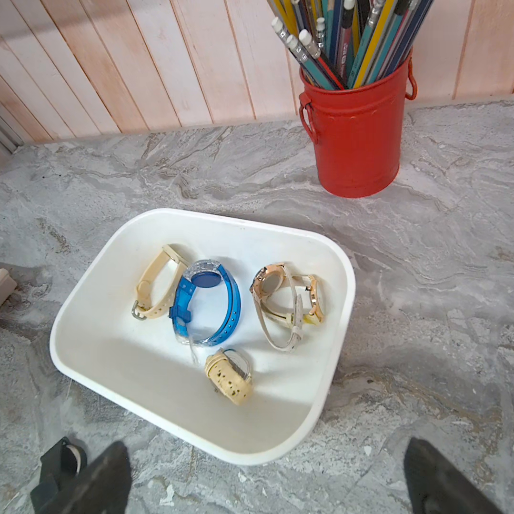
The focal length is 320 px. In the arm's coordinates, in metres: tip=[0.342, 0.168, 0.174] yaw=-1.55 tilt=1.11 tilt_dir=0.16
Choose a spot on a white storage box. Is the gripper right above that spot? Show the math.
White storage box: at (123, 356)
Spot straight below the gripper: (335, 498)
Offset right in the picture ≈ -0.196 m
Offset up in the picture ≈ 0.111 m
Picture right, in the arm's axes = (cos(yaw), sin(yaw)) = (cos(-1.55), sin(-1.55)) = (0.021, -1.000)
Picture up, in the arm's axes = (-sin(yaw), cos(yaw)) = (1.000, 0.021)
Move = offset right × picture right + offset up × picture up = -0.196 × (0.021, -1.000) + 0.111 × (1.000, 0.021) = (0.107, 0.198) m
Target = tip + move = (0.342, 0.168) + (0.107, 0.198) = (0.449, 0.366) m
Length of the move = √(0.107² + 0.198²) = 0.225 m
Lined up (within 0.02 m)? 0.225 ≥ 0.02, so no
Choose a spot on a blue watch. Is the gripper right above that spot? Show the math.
Blue watch: at (206, 272)
Spot straight below the gripper: (335, 498)
Offset right in the picture ≈ -0.104 m
Offset up in the picture ≈ 0.174 m
Picture right, in the arm's axes = (cos(yaw), sin(yaw)) = (cos(-1.55), sin(-1.55)) = (0.021, -1.000)
Picture up, in the arm's axes = (-sin(yaw), cos(yaw)) = (1.000, 0.021)
Move = offset right × picture right + offset up × picture up = -0.104 × (0.021, -1.000) + 0.174 × (1.000, 0.021) = (0.172, 0.108) m
Target = tip + move = (0.342, 0.168) + (0.172, 0.108) = (0.514, 0.276) m
Length of the move = √(0.172² + 0.108²) = 0.203 m
Lined up (within 0.02 m)? 0.203 ≥ 0.02, so no
